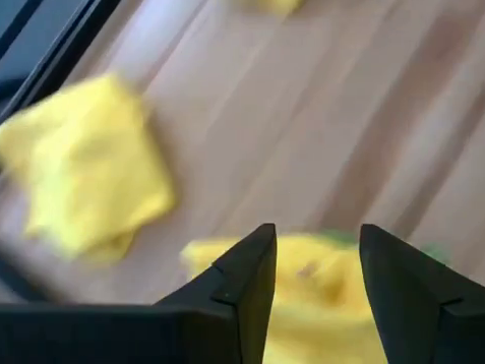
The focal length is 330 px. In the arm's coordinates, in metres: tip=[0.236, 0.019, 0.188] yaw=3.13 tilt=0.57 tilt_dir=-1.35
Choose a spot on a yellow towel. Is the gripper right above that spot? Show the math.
Yellow towel: pixel (71, 146)
Spot straight below the gripper: (334, 247)
Offset right in the picture ≈ -0.242 m
Offset up in the picture ≈ 0.092 m
Picture right, in the arm's axes = (cos(yaw), sin(yaw)) = (cos(3.13), sin(3.13)) = (-1.000, 0.012)
Picture up, in the arm's axes = (-sin(yaw), cos(yaw)) = (-0.012, -1.000)
Move = offset right × picture right + offset up × picture up = -0.242 × (-1.000, 0.012) + 0.092 × (-0.012, -1.000) = (0.241, -0.095) m
Goal = tip + move = (0.236, 0.019) + (0.241, -0.095) = (0.477, -0.076) m
Length of the move = √(0.241² + (-0.095)²) = 0.259 m
Lined up (within 0.02 m)? 0.259 ≥ 0.02, so no
